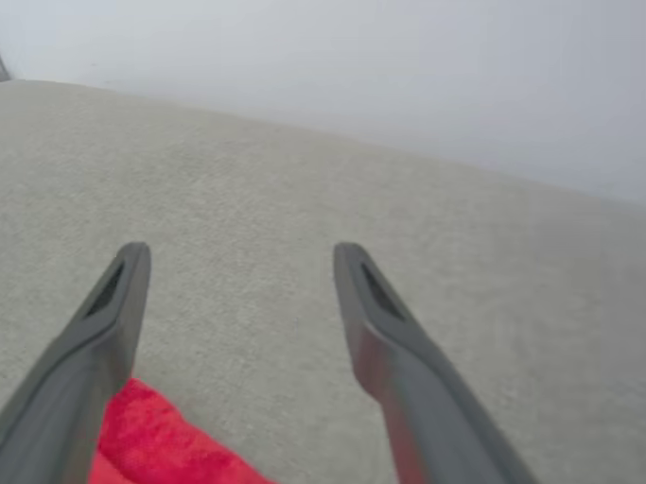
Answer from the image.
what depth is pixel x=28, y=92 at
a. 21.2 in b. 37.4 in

a

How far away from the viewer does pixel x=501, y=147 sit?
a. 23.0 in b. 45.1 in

a

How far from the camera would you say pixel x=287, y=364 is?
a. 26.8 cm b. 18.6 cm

a

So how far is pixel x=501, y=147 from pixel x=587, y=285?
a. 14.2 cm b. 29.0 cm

b

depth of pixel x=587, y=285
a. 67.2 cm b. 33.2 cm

b

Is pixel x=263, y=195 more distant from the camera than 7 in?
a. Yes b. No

a

